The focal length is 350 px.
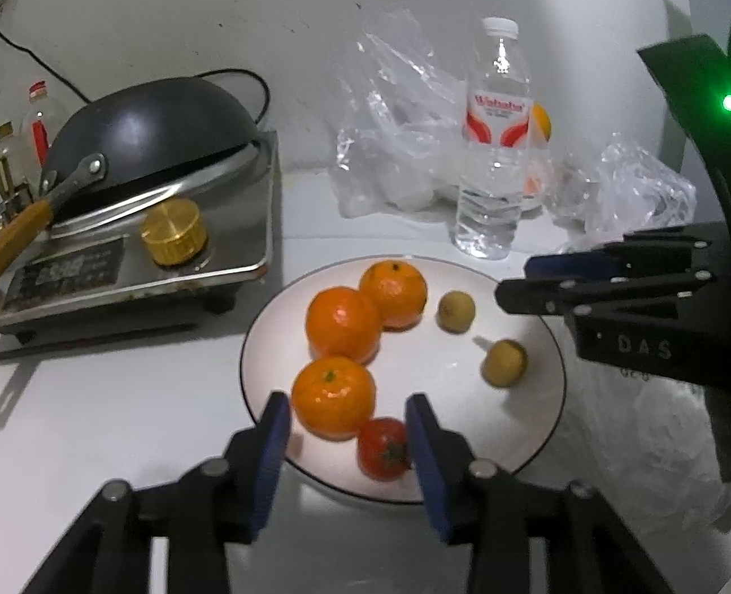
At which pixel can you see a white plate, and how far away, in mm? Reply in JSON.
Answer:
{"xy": [458, 403], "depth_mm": 177}

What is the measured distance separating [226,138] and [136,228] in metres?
0.17

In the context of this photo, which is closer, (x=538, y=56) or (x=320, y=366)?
(x=320, y=366)

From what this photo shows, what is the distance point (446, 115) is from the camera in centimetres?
29.1

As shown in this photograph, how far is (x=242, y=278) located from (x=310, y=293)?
0.05m

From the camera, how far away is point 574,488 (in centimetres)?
6.6

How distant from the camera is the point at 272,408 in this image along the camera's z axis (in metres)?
0.11

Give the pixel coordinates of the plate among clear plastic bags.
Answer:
[393, 121]

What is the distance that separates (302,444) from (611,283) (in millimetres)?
147

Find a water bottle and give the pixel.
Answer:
(493, 138)

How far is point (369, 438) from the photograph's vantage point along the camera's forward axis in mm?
134

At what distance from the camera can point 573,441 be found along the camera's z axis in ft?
0.51

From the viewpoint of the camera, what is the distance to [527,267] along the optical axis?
0.19 meters

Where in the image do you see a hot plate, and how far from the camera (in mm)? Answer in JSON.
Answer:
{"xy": [122, 268], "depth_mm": 181}

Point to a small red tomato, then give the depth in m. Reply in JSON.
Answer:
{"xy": [383, 449], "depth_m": 0.129}

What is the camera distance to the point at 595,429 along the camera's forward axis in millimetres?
160

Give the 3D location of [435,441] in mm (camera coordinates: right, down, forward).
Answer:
(21, 41, 92)

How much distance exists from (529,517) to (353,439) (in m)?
0.11

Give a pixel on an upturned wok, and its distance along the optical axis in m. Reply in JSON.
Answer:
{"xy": [150, 127], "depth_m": 0.259}

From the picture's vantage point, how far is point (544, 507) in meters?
0.07

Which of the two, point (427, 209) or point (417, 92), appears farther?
point (427, 209)

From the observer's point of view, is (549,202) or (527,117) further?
(549,202)

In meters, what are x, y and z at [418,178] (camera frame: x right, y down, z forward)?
(0.058, -0.130, 0.361)
